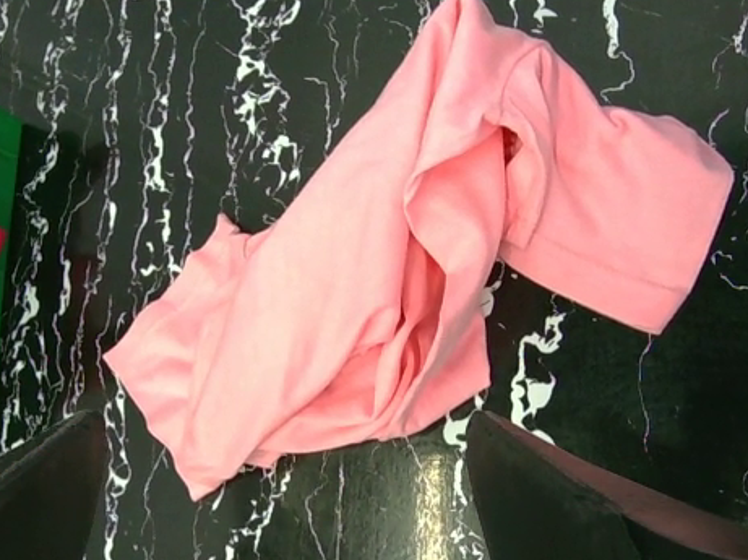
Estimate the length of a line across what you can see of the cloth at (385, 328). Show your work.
Real span: about 29.9 cm
Edge pixels: (248, 463), (611, 107)
Apparent span = sqrt((611 - 248)^2 + (463 - 107)^2) = 508 px
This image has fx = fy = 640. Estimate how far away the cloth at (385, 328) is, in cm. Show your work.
Depth = focal length * real span / apparent span = 640 * 29.9 / 508 = 37.7 cm
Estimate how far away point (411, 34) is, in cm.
42.3
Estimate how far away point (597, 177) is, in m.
0.32
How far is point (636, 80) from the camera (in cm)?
34.0
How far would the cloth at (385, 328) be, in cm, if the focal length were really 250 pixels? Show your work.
Depth = focal length * real span / apparent span = 250 * 29.9 / 508 = 14.7 cm
